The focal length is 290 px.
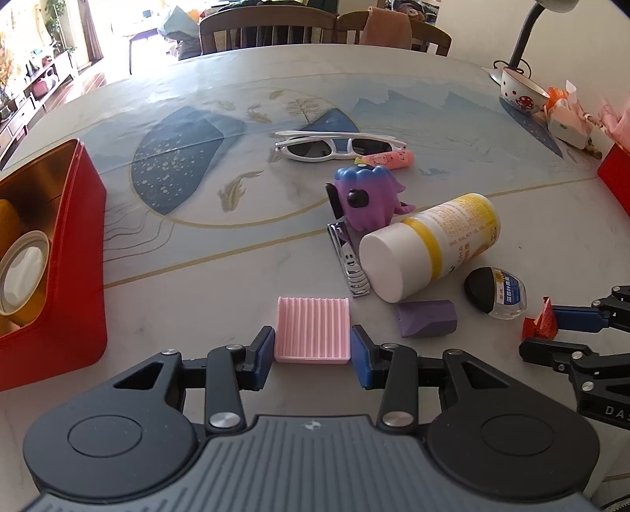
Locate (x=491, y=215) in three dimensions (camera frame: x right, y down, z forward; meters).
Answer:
(0.127, -0.034, 0.180)

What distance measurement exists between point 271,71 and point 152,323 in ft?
1.311

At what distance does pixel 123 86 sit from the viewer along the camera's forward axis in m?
0.373

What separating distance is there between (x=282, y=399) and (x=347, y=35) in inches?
41.07

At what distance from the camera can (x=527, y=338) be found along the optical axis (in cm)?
15.5

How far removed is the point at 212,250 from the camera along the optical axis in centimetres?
20.1

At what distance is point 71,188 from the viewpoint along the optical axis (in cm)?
15.3

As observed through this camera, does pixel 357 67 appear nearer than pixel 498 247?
No

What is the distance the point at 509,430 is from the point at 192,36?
257.6cm

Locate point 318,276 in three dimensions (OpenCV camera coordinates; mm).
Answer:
(4, 9, 195)

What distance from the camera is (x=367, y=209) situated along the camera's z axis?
180mm

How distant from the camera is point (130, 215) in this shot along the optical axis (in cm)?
21.5

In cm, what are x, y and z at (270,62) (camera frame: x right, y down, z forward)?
(-6.8, -33.2, 40.5)

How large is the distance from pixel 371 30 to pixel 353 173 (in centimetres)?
94.4

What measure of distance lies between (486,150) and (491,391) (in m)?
0.349

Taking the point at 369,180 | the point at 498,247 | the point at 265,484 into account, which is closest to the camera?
the point at 265,484

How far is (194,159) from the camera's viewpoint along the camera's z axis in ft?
0.839

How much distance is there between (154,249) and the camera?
0.199 meters

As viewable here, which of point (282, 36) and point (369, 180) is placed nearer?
point (369, 180)

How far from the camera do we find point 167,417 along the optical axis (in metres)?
0.057

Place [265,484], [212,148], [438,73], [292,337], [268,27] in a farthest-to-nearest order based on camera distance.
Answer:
[268,27], [438,73], [212,148], [292,337], [265,484]

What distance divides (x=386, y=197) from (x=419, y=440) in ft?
0.503

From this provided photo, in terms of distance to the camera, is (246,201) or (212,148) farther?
(212,148)
